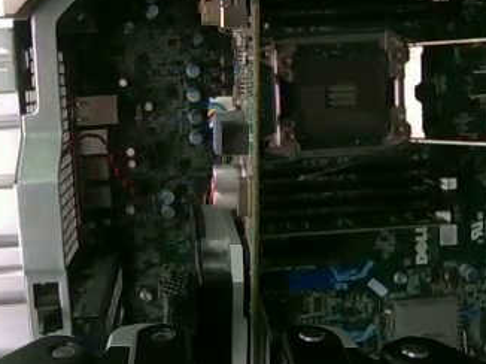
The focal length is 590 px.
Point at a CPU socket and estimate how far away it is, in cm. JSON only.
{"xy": [337, 85], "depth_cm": 36.7}
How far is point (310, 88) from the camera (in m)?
0.366
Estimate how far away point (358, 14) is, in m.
0.364
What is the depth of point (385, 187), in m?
0.370
